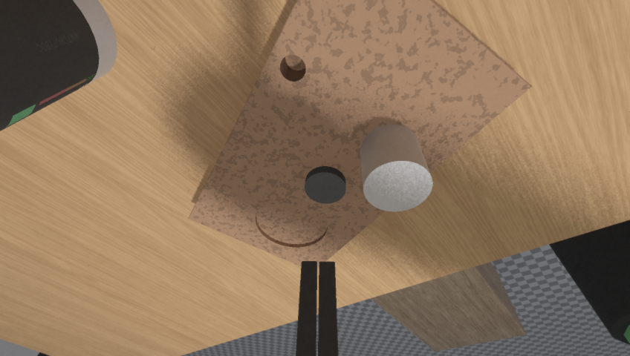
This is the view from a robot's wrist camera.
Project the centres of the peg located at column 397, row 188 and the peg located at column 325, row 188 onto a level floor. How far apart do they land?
0.044 meters
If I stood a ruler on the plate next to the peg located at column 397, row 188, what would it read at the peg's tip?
0.033 meters
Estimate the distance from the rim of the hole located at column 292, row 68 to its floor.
0.016 meters
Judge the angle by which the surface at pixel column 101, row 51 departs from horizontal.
89 degrees
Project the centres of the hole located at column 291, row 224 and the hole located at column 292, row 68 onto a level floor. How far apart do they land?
0.113 meters
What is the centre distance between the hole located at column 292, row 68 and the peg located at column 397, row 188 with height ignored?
0.068 meters
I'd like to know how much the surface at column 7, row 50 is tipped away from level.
90 degrees
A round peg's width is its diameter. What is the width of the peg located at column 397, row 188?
0.032 meters
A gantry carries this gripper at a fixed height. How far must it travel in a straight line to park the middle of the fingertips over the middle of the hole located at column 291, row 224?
0.052 meters
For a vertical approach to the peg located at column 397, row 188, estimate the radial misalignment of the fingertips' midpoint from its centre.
0.042 meters
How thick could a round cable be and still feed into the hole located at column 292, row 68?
0.013 meters
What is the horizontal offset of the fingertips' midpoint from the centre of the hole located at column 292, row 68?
0.069 meters
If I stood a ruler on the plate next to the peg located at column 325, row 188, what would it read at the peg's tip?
0.006 meters
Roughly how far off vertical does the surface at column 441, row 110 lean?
90 degrees
